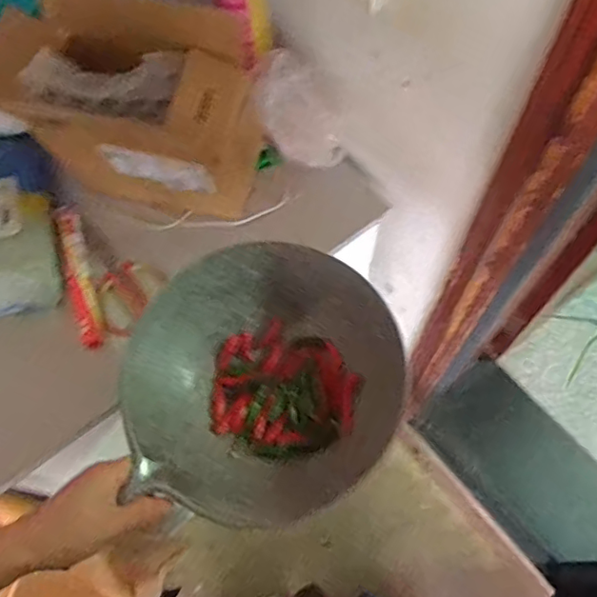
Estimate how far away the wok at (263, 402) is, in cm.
51.1
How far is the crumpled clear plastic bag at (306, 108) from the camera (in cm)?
75.7
